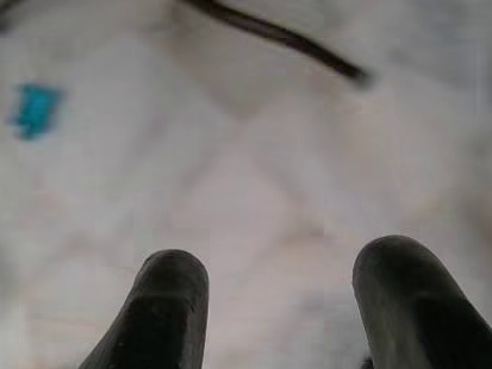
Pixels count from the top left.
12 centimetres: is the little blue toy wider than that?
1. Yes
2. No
2
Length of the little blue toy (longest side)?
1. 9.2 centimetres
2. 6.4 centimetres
1
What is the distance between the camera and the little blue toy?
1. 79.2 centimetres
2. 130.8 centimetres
1
